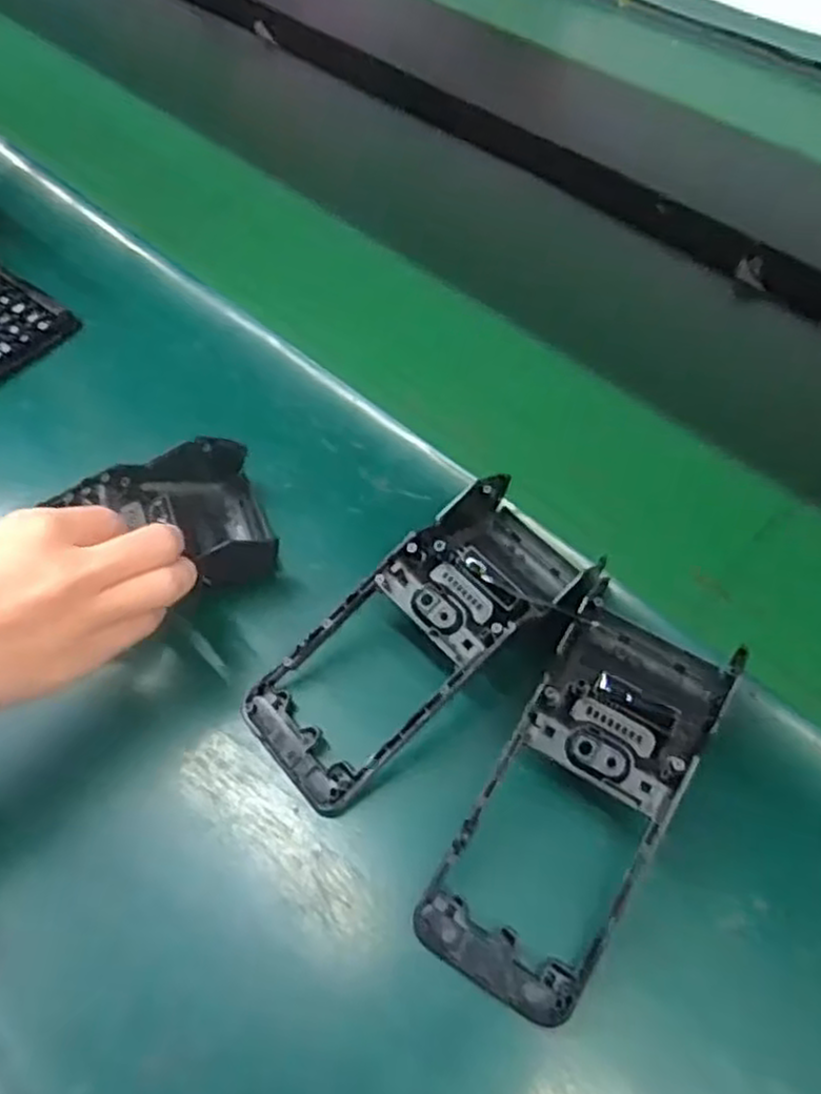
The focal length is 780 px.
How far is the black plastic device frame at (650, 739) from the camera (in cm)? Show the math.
Edge pixels: (665, 639), (480, 985)
Real span ~ 17.4 cm
Apparent span = sqrt((665 - 480)**2 + (985 - 639)**2) = 392 px
Distance from the camera = focal length * real span / apparent span = 780 * 17.4 / 392 = 34.6 cm
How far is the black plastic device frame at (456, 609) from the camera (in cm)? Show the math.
Edge pixels: (275, 763), (545, 539)
Real span ~ 17.4 cm
Apparent span = sqrt((545 - 275)**2 + (763 - 539)**2) = 351 px
Distance from the camera = focal length * real span / apparent span = 780 * 17.4 / 351 = 38.7 cm
